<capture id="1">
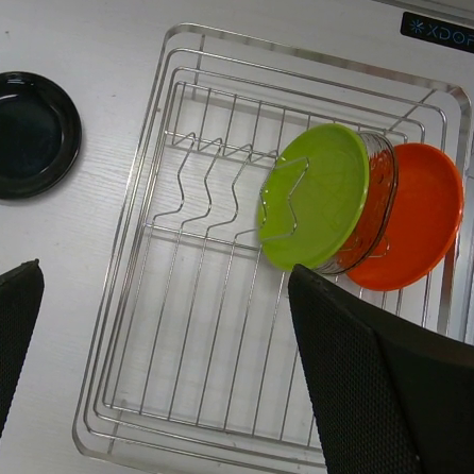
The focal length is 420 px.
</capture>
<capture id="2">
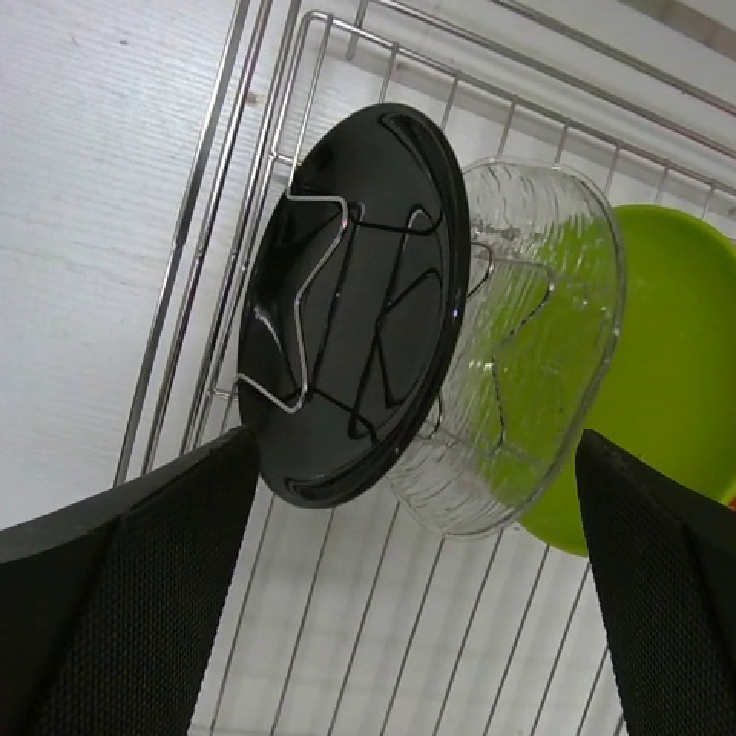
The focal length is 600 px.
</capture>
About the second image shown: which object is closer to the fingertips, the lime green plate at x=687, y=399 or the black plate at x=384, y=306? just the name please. The black plate.
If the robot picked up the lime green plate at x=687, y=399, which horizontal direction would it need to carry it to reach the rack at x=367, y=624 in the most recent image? Left.
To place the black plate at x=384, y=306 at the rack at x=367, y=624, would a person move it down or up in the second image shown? Down.
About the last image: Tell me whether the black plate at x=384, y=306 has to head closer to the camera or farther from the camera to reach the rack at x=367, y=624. Farther.
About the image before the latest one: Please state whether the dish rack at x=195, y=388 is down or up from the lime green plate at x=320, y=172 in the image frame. Down.
